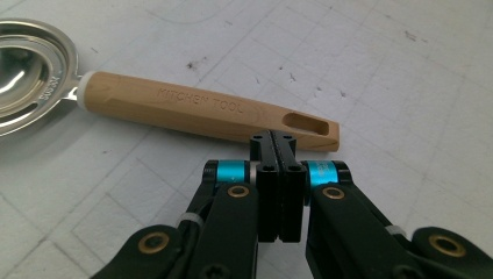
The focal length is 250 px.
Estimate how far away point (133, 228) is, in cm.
10.6
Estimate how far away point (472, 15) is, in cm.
18.1
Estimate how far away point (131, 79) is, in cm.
11.6
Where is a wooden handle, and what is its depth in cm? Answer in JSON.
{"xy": [209, 113], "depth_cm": 11.3}
